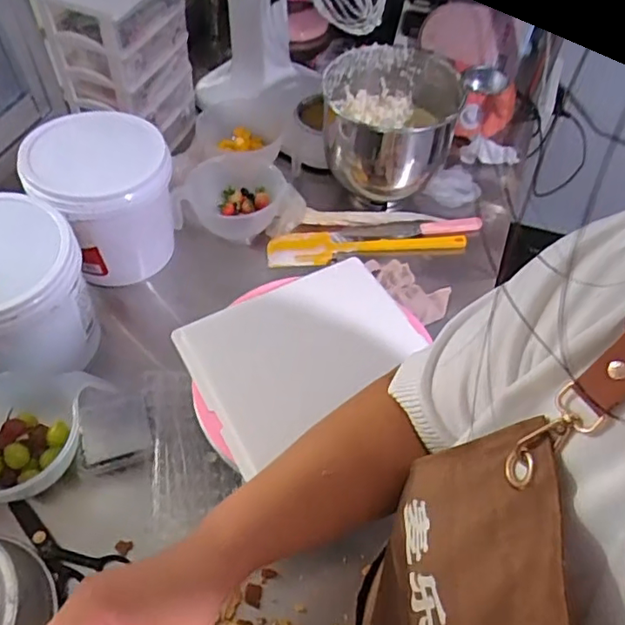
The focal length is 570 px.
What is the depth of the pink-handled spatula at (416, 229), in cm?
98.5
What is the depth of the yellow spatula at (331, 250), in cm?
95.6
